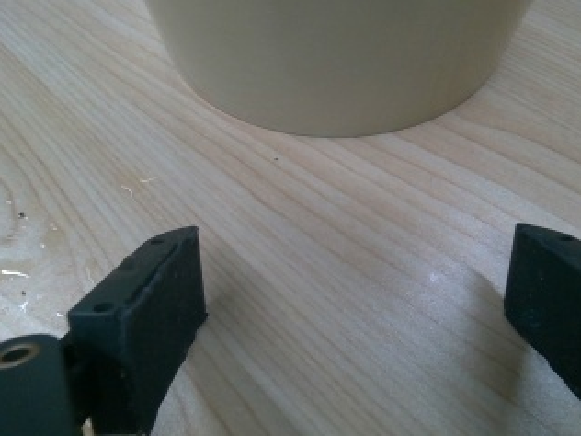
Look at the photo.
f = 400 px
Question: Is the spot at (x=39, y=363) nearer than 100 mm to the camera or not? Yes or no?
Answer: Yes.

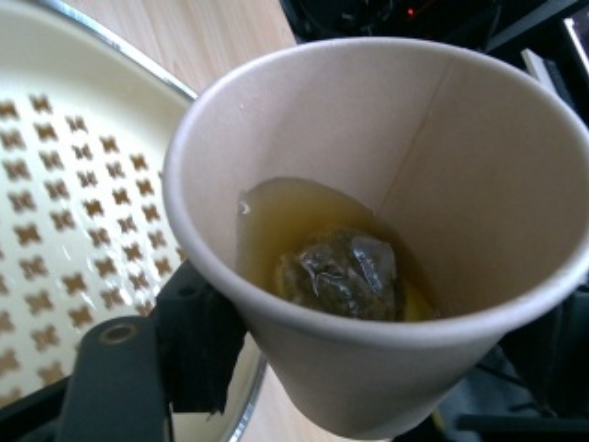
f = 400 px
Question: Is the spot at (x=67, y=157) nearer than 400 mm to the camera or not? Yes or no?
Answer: Yes.

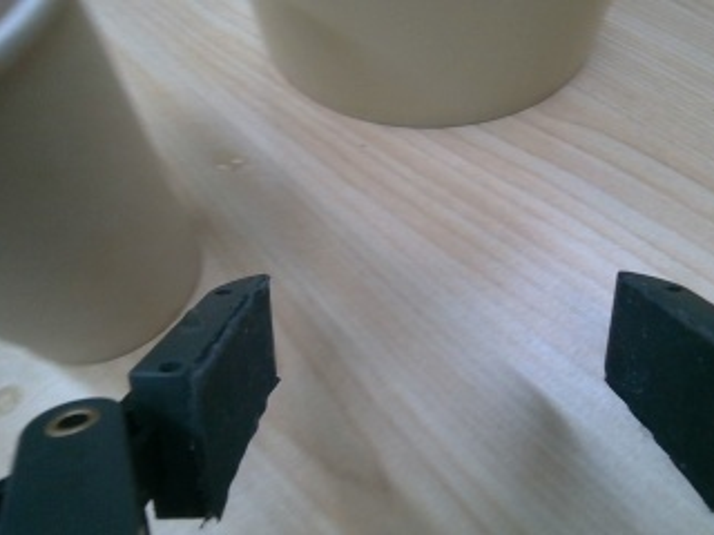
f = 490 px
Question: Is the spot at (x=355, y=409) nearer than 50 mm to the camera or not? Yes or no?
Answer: No.

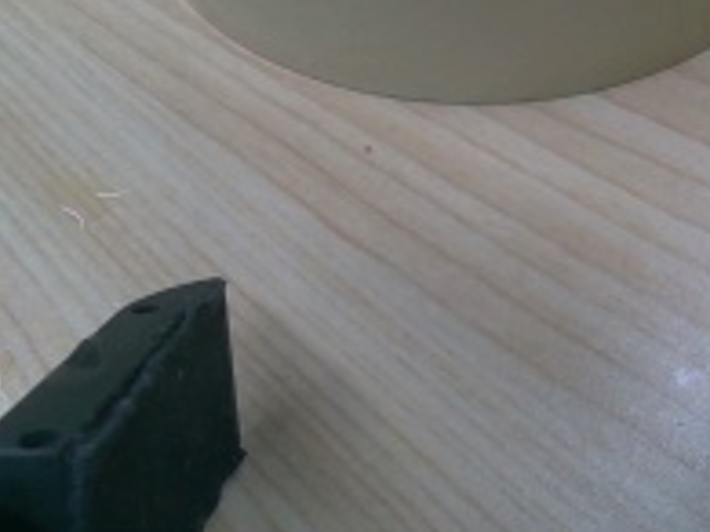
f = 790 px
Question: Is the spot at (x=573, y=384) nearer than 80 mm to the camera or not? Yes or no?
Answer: No.

